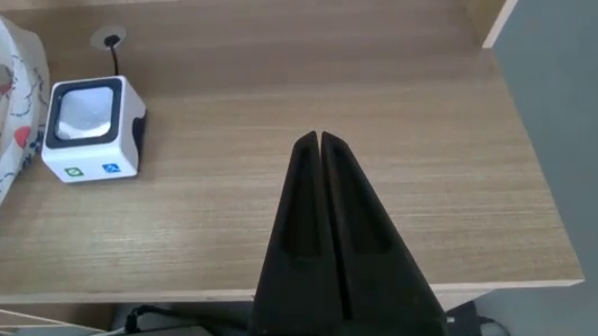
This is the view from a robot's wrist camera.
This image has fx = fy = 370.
Seen from the camera, of the surface at (x=120, y=115) and the surface at (x=66, y=29) the further one is the surface at (x=66, y=29).
Measured in 3D, the distance from the surface at (x=120, y=115) to the surface at (x=489, y=242) is 43 cm.
The distance of the surface at (x=310, y=72) from the surface at (x=49, y=277) is about 40 cm.
Weighing the surface at (x=49, y=277) against the surface at (x=475, y=75) for camera distance, the nearer is the surface at (x=49, y=277).
From the lens, the surface at (x=310, y=72) is about 52 cm away.
In camera coordinates, the surface at (x=489, y=242) has a depth of 41 cm.
In this image, the depth of the surface at (x=202, y=105) is roughly 49 cm.
